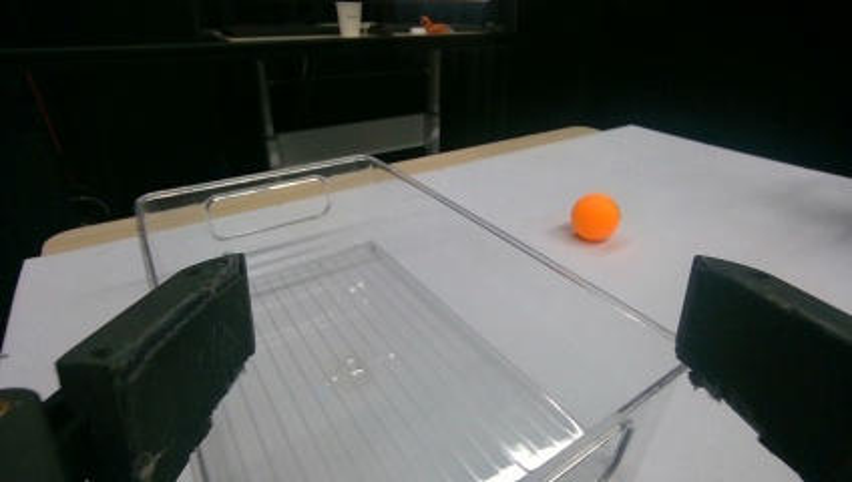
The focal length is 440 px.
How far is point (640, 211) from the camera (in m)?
0.456
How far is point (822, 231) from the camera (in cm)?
41.9
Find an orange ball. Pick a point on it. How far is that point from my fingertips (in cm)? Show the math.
Where the fingertips would meet: at (463, 270), depth ≈ 11.4 cm
Orange ball: at (595, 215), depth ≈ 36.7 cm
Ahead = object depth - fingertip depth = 36.7 - 11.4 = 25.3 cm
Right of the fingertips ≈ 13.3 cm
Down from the fingertips ≈ -2.9 cm
Straight-line distance = √(ahead² + right² + down²) = √(25.3² + 13.3² + (-2.9)²) = 28.7 cm
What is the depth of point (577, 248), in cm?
38.4
